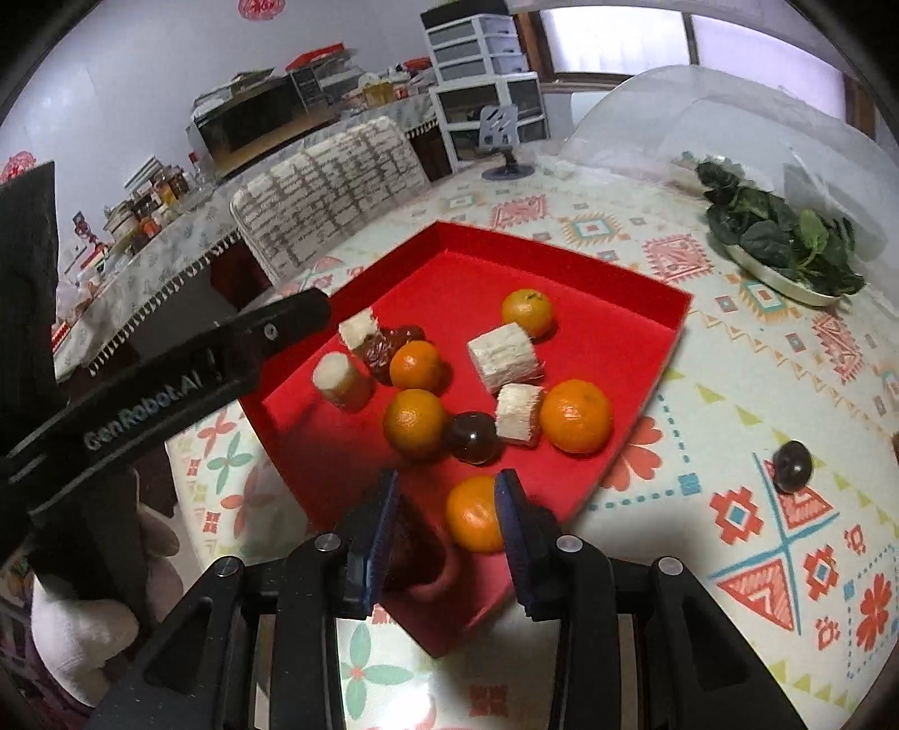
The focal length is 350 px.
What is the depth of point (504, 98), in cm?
96.1
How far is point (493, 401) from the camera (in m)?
0.199
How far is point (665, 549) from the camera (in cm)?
12.5
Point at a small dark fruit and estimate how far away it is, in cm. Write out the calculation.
Pixel: (470, 437)
Edge pixels: (462, 413), (480, 465)
Size in pixels = √((480 - 462)² + (465 - 413)²) = 55 px
Real size ≈ 2.7 cm
Distance from the camera = focal length · real size / size in pixels = 350 · 2.7 / 55 = 17.2 cm
